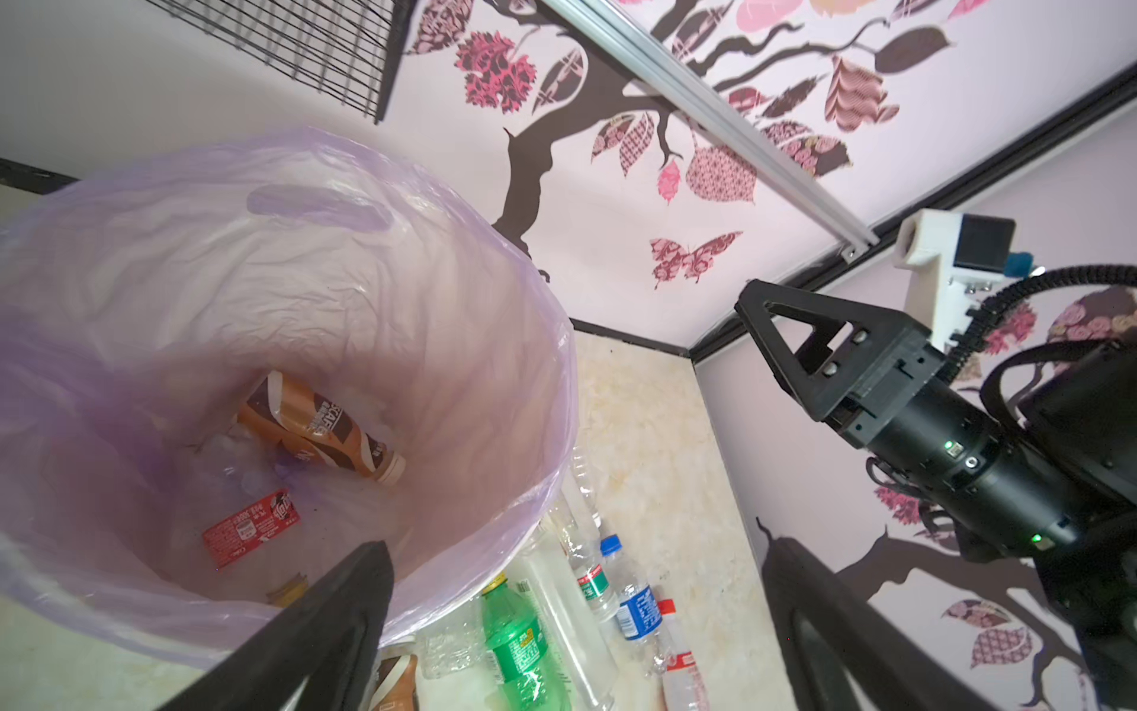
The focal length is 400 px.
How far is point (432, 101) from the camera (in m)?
0.440
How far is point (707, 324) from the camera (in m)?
0.976
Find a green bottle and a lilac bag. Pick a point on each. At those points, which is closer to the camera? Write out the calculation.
Green bottle: pixel (530, 682), depth ≈ 40.3 cm
Lilac bag: pixel (211, 265), depth ≈ 26.2 cm
Compare the depths: 26.2 < 40.3
Closer: lilac bag
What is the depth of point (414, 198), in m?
0.292
